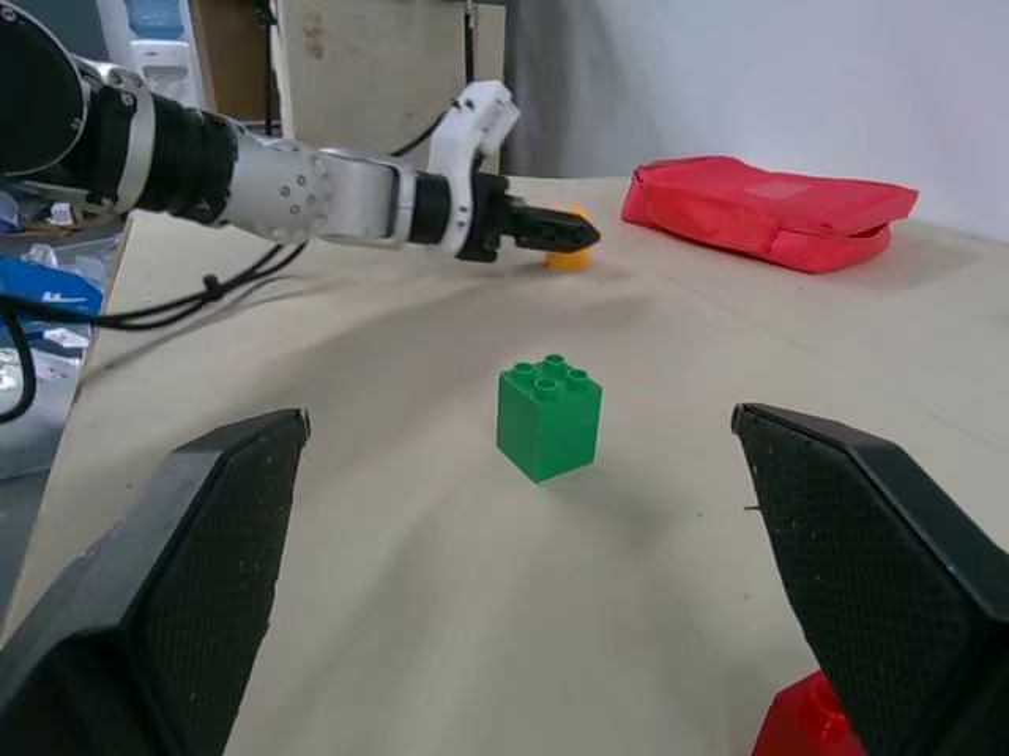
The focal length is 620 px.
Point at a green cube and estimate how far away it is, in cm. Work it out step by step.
Pixel: (551, 416)
Edges: (550, 355), (550, 478)
Size in pixels = 478 - 355 = 123 px
Real size ~ 5.1 cm
Distance = focal length * real size / size in pixels = 620 * 5.1 / 123 = 25.7 cm
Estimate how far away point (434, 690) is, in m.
0.171
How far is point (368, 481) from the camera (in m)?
0.253
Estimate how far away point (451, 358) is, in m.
0.352
